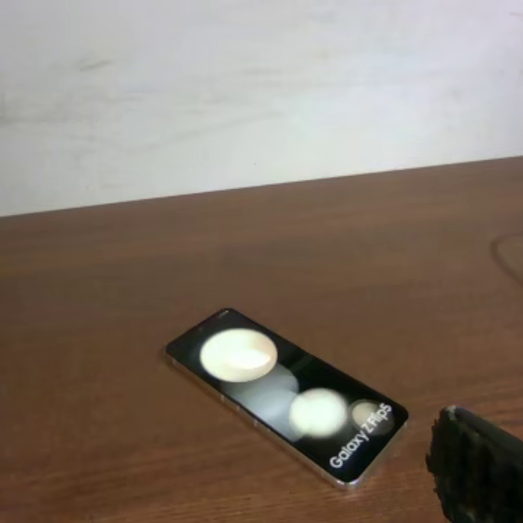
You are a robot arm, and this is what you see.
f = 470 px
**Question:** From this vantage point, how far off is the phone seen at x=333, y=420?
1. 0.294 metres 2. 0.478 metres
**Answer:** 1

